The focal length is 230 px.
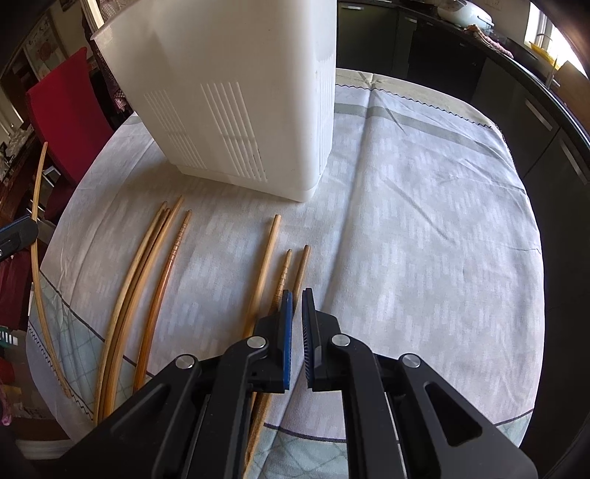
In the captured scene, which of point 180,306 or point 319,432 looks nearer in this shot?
point 319,432

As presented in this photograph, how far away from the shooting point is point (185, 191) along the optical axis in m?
0.18

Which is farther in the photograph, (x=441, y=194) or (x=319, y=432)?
(x=441, y=194)

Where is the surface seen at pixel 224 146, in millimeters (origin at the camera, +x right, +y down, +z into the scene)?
(-42, -60, 127)

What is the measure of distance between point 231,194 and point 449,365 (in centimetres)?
20.2

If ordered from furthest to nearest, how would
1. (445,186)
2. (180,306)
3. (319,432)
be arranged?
(445,186) → (180,306) → (319,432)

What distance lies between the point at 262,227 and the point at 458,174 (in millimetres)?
184

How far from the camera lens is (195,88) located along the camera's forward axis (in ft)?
0.29

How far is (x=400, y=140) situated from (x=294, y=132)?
0.14 metres

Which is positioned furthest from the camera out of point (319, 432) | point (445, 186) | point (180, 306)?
point (445, 186)

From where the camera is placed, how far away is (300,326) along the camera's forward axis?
0.12 meters

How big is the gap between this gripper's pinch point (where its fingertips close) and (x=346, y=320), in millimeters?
32

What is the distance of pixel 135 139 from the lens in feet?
0.78

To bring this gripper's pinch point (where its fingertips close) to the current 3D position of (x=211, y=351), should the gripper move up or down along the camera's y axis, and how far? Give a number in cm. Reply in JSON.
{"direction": "down", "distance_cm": 3.2}

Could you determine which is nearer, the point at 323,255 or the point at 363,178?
the point at 323,255

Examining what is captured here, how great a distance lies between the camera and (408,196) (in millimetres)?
158

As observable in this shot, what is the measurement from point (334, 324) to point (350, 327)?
3.6cm

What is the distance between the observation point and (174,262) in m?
0.15

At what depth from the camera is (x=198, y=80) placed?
3.20 inches

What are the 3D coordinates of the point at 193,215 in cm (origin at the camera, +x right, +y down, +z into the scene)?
(-7.9, -2.2, 16.8)

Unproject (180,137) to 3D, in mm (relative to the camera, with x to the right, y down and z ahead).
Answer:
(-78, -74, 132)

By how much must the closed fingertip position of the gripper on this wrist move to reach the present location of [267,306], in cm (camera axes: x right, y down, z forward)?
(-1.7, 0.2, 0.5)

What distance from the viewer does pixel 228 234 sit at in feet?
0.52

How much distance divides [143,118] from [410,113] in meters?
0.27

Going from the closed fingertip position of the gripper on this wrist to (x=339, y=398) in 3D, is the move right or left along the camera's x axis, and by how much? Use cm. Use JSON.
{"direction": "right", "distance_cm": 2.5}

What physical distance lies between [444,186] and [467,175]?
4.1 centimetres

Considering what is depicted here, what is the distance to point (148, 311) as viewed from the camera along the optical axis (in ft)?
0.45
